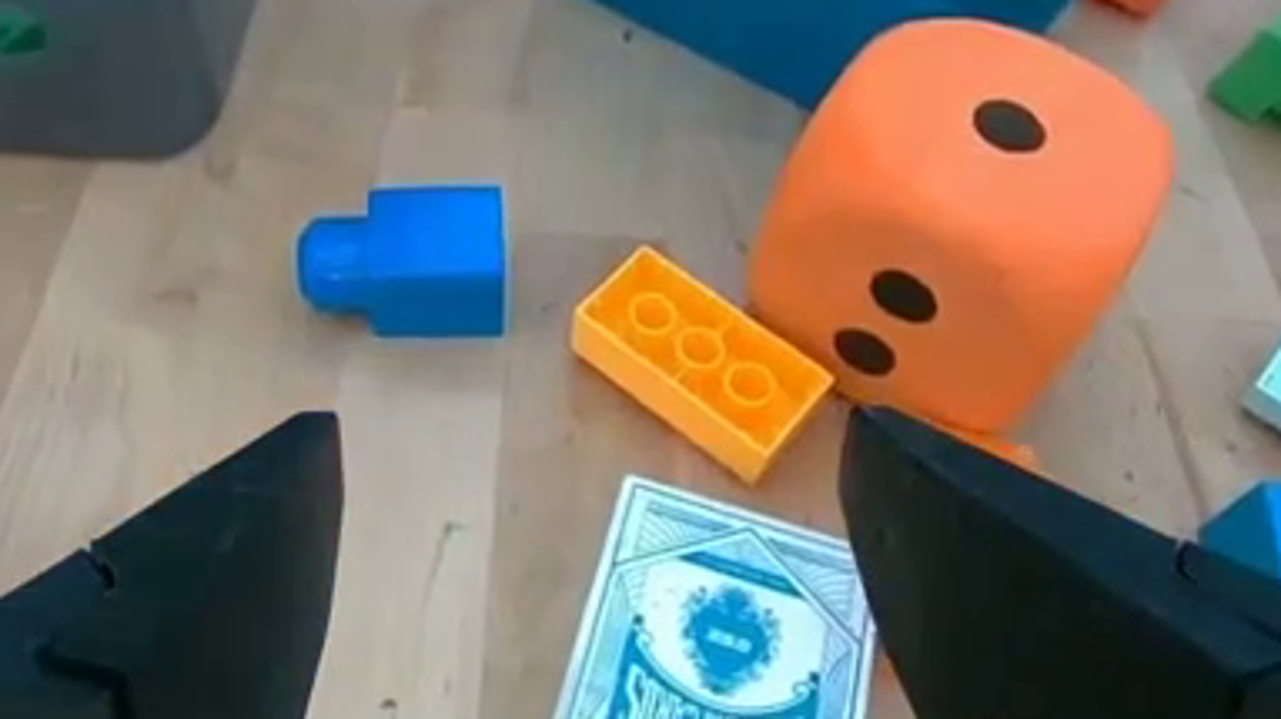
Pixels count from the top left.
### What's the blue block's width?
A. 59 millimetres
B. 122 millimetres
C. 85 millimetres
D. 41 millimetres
A.

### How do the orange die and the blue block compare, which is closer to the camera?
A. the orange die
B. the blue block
A.

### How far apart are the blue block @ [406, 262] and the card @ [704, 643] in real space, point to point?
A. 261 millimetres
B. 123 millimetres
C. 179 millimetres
B.

